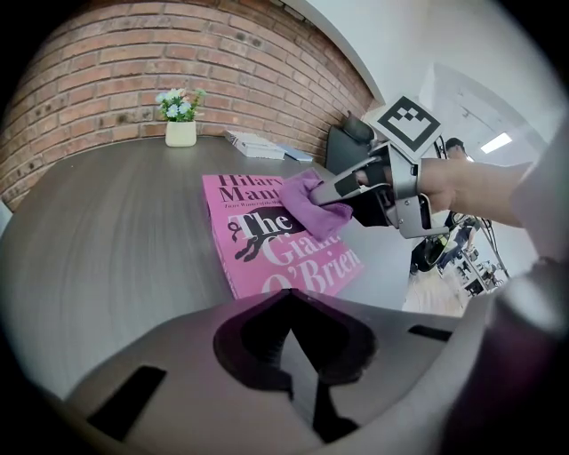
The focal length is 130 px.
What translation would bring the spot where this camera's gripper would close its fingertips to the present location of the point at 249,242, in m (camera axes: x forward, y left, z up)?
(0.028, 0.048, 0.033)

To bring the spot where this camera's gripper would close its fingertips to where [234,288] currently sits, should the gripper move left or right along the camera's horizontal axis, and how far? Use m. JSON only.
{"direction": "left", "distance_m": 0.053}

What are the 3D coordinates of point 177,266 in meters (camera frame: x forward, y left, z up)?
(0.116, 0.117, -0.046)

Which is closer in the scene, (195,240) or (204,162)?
(195,240)

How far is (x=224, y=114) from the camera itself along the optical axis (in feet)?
1.454

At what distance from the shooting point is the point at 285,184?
205mm

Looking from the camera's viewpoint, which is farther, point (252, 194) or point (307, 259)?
point (252, 194)

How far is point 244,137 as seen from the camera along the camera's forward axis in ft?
1.559

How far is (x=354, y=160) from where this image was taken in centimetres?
94.1

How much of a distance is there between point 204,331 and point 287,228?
14.1cm

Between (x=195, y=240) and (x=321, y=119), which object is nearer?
(x=195, y=240)

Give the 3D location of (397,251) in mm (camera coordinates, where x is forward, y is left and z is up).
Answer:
(304, -305, -76)

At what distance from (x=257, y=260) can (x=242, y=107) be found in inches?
26.01

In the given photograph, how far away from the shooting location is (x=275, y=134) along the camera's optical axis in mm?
653

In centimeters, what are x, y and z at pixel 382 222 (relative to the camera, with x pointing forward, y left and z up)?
(18.3, -14.9, 0.1)

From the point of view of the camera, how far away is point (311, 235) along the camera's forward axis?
0.182 metres

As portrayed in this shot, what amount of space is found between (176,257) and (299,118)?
0.856 metres

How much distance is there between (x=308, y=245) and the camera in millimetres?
165

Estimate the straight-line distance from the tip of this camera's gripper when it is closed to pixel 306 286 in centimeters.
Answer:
1.8

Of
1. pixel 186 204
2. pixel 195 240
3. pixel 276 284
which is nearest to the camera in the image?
pixel 276 284

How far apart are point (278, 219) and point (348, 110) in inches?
41.03

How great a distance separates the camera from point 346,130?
0.769 metres

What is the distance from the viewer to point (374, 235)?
0.317 metres

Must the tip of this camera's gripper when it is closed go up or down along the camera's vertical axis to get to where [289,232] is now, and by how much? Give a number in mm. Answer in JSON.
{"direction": "up", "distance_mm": 42}

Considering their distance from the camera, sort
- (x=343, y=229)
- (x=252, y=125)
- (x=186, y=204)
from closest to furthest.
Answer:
(x=186, y=204), (x=343, y=229), (x=252, y=125)

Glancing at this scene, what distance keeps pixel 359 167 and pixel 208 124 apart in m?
0.614

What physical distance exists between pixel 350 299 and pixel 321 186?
0.526ft
